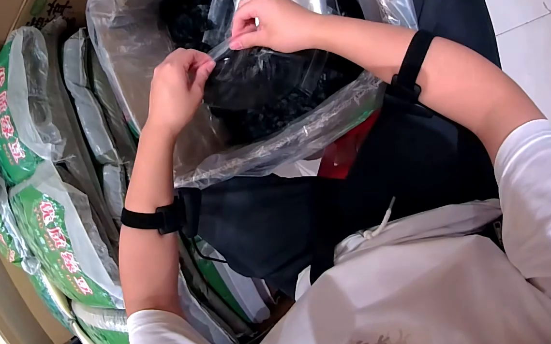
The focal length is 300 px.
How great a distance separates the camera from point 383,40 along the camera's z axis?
0.278m

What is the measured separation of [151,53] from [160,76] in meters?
0.301

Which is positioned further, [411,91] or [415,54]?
[411,91]

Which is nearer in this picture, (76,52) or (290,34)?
(290,34)

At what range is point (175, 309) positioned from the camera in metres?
0.346

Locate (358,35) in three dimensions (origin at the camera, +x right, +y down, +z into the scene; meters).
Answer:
(0.092, -0.145, 0.289)

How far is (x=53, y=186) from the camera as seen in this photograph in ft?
1.714

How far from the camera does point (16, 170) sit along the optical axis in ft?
1.776

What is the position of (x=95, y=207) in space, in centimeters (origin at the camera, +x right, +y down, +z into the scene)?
(-43.0, 10.3, 62.1)

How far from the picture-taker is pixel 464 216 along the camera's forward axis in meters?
0.329

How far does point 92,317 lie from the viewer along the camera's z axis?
0.643m

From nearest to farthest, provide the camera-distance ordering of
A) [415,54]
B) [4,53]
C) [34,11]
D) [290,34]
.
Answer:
[415,54] → [290,34] → [4,53] → [34,11]

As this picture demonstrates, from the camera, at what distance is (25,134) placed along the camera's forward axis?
48.6cm

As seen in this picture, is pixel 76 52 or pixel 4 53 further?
pixel 76 52

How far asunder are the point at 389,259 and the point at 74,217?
24.34 inches

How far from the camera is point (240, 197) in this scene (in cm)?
54.1

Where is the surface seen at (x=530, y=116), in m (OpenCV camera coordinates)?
(0.233, -0.037, 0.191)

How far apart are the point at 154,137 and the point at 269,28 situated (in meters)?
0.198

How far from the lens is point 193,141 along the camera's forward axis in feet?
2.052

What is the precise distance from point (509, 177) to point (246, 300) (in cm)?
96.7

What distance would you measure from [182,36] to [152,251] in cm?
56.5

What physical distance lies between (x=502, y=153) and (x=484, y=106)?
53 mm

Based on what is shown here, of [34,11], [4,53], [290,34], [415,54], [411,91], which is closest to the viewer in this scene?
[415,54]
